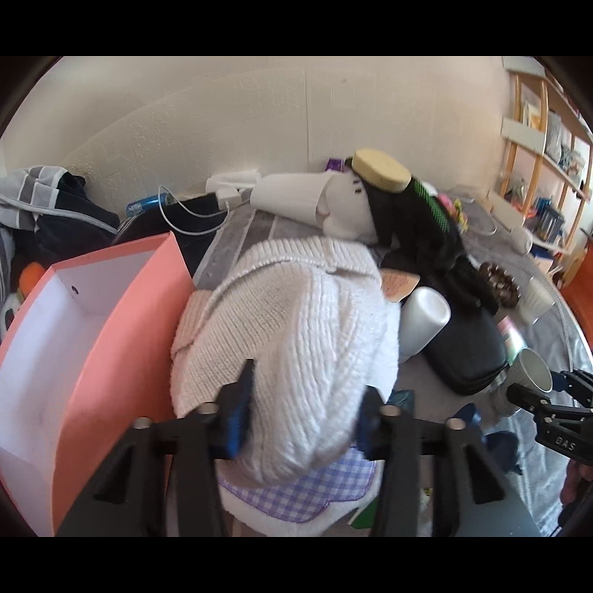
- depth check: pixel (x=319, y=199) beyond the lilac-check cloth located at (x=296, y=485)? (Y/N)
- Y
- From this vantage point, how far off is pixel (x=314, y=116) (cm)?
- ~44 cm
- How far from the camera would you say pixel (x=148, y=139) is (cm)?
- ~43 cm
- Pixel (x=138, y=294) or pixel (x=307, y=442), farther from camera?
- Pixel (x=138, y=294)
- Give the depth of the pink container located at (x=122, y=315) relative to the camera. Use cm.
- ~13 cm
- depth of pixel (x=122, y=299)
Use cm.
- ~13 cm
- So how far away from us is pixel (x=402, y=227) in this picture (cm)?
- ~28 cm
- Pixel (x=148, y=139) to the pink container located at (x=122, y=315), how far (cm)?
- ~66 cm
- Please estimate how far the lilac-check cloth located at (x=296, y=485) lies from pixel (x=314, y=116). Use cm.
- ~69 cm
